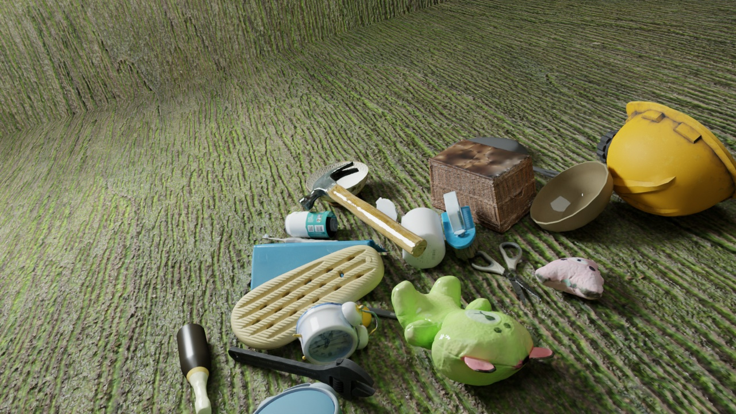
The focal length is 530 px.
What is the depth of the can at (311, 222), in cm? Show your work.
Edges: (284, 224), (338, 224)
Actual size ≈ 11.0 cm
Size in the image = 338 − 284 = 54 px
Distance from the camera = focal length × actual size / size in the image = 530 × 11.0 / 54 = 108.0 cm
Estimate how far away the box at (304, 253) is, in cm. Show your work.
Edges: (249, 287), (385, 249)
Actual size ≈ 25.8 cm
Size in the image = √((385 − 249)² + (287 − 249)²) = 141 px
Distance from the camera = focal length × actual size / size in the image = 530 × 25.8 / 141 = 97.0 cm
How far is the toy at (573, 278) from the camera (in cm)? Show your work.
Edges: (535, 270), (603, 290)
Actual size ≈ 10.7 cm
Size in the image = √((603 − 535)² + (290 − 270)²) = 71 px
Distance from the camera = focal length × actual size / size in the image = 530 × 10.7 / 71 = 79.9 cm
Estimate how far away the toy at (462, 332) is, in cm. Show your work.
Edges: (394, 286), (515, 373)
Actual size ≈ 20.1 cm
Size in the image = √((515 − 394)² + (373 − 286)²) = 149 px
Distance from the camera = focal length × actual size / size in the image = 530 × 20.1 / 149 = 71.5 cm
